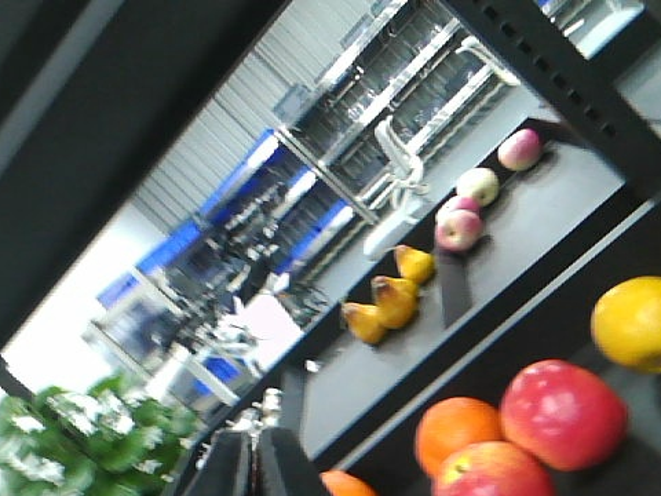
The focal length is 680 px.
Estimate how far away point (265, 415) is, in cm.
158.1
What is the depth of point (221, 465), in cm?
10.5
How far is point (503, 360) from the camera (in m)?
0.77
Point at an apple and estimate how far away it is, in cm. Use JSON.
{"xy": [562, 414], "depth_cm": 55.3}
